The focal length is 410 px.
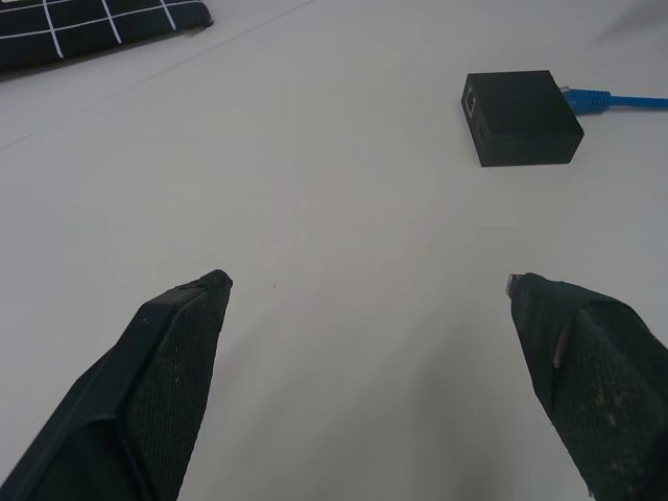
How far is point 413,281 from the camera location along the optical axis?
0.553 ft

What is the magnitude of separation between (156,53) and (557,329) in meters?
0.315

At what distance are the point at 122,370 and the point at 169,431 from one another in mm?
14

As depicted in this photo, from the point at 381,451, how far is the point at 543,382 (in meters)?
0.064

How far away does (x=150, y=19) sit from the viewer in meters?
0.312

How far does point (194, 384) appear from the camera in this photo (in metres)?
0.077

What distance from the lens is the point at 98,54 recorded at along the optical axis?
0.968 ft

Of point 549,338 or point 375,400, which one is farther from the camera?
point 375,400

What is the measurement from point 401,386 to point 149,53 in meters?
0.287

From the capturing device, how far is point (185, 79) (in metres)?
0.272

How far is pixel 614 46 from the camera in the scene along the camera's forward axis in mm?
265

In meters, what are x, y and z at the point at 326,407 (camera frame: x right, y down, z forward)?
(-0.003, 0.052, 0.137)

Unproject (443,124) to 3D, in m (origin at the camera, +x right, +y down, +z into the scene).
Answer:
(0.060, -0.070, 0.227)

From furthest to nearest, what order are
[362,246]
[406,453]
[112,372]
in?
[362,246]
[406,453]
[112,372]

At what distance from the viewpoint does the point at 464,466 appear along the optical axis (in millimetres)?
121

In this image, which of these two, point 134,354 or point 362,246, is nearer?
point 134,354

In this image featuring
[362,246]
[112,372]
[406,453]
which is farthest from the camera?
[362,246]

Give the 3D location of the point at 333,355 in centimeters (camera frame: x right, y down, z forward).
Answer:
(0.0, 3.8, 15.1)

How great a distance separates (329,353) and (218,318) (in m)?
0.065

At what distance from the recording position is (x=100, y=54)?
295 millimetres

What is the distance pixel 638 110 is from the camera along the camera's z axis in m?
0.229

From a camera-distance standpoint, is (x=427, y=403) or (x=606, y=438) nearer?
(x=606, y=438)

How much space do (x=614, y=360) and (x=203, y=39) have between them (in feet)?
1.071
